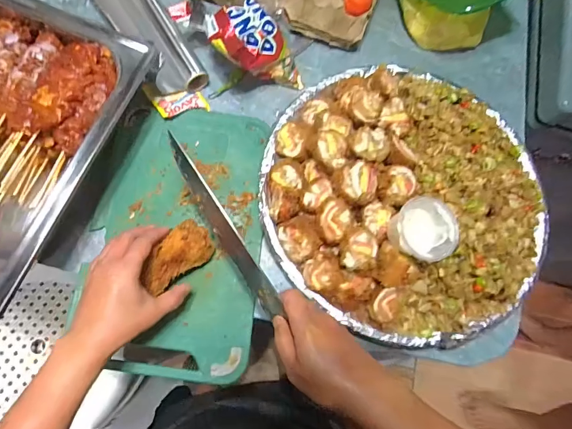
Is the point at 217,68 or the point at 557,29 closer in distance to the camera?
the point at 217,68

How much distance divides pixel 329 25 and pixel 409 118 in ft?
0.600

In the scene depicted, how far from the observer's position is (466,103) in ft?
1.710

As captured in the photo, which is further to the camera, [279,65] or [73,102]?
[279,65]

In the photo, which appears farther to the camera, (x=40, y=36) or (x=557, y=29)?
(x=557, y=29)

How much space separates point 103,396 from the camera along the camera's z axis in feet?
1.829

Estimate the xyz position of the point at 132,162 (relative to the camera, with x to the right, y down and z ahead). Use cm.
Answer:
(-20.7, -7.0, 47.2)

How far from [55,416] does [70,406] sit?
0.044ft

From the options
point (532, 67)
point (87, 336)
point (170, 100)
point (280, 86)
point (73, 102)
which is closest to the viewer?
point (87, 336)

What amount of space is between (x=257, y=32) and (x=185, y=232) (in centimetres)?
26.8

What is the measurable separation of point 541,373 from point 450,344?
1112 millimetres

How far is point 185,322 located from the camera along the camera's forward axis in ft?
1.415

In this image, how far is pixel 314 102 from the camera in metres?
0.491

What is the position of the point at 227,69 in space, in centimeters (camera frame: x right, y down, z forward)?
(-9.1, -21.8, 54.6)

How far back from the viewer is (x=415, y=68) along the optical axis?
0.570 meters

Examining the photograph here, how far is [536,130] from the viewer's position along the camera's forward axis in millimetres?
583

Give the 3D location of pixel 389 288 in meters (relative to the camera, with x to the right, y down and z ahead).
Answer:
(0.111, 0.081, 0.432)

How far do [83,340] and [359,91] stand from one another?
418mm

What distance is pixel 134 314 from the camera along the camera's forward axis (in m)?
0.340

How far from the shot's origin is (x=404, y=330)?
0.467 m

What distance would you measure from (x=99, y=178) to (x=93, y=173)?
0.41 inches

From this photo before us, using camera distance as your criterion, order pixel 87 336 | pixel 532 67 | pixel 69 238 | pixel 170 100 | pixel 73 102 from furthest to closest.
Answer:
1. pixel 532 67
2. pixel 170 100
3. pixel 69 238
4. pixel 73 102
5. pixel 87 336

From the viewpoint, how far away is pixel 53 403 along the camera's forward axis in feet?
0.930
